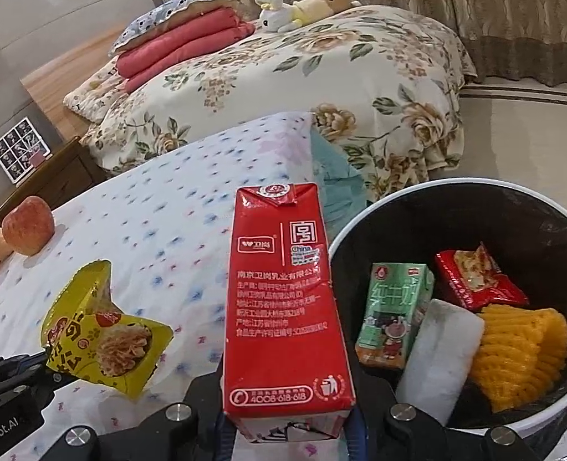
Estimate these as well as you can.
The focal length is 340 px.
From the viewpoint, the spot at (190, 70) is farther than the spot at (470, 259) by approximately 33.4 inches.
The depth of the spot at (491, 341) is 6.6 inches.
The distance separating the spot at (470, 259) and the spot at (292, 310) is roughly 8.9 inches.
Looking through the camera, the spot at (292, 310) is about 3.6 inches away.
Depth comparison of the spot at (309, 29) and the spot at (66, 183): the farther is the spot at (66, 183).
The distance between the lens and the spot at (449, 150) is 32.7 inches.
Between the spot at (190, 70) and the spot at (66, 183), the distance is 29.0 inches.
